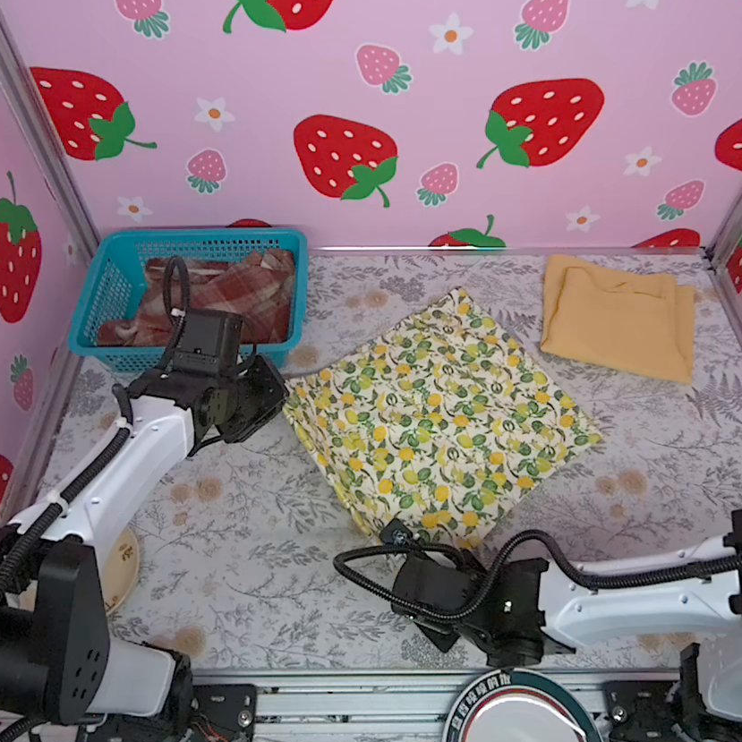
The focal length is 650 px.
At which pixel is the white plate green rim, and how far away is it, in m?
(515, 720), 0.747 m
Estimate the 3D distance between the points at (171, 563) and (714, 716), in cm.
65.0
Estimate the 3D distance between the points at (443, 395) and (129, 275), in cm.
59.1
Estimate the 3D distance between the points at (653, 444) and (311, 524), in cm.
52.5
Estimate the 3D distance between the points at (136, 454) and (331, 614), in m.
0.420
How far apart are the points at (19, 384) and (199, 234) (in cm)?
37.6
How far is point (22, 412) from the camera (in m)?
1.032
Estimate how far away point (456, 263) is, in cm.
123.4
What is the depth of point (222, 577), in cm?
86.2
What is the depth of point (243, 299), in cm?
110.7
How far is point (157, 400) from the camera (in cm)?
60.2
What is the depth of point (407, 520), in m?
0.906
